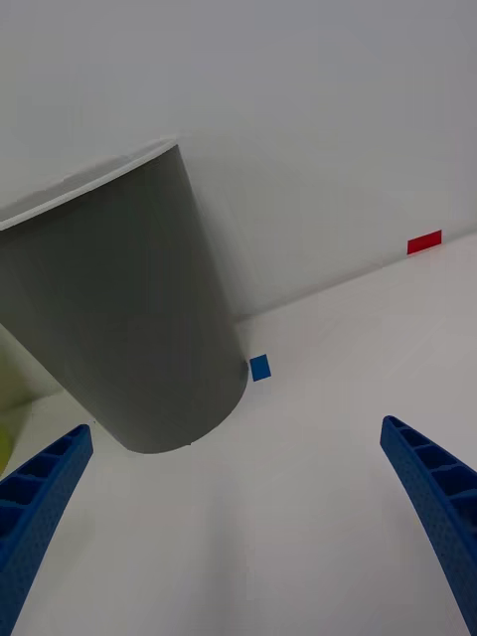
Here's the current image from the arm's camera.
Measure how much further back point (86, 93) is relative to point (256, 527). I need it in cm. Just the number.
9.2

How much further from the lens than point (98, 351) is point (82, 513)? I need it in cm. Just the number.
4.7

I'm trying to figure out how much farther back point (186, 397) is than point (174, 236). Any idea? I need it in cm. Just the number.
4.8

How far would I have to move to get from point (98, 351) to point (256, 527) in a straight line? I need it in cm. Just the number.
16.4

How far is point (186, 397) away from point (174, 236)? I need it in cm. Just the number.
13.4

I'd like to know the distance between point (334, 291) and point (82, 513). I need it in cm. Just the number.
35.2

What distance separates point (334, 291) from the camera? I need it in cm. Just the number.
47.7

